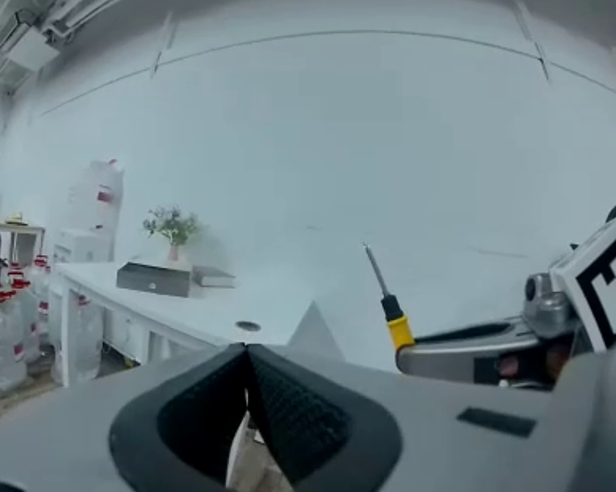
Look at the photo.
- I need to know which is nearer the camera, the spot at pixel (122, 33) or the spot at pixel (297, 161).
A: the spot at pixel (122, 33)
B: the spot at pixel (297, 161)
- B: the spot at pixel (297, 161)
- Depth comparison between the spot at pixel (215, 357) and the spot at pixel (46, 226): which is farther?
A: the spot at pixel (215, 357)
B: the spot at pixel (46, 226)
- B: the spot at pixel (46, 226)
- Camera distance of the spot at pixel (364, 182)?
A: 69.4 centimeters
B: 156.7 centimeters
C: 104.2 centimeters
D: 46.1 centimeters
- C: 104.2 centimeters
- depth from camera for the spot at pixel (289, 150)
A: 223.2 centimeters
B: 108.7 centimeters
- B: 108.7 centimeters
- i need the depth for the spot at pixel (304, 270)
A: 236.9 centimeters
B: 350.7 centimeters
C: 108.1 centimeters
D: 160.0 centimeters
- C: 108.1 centimeters
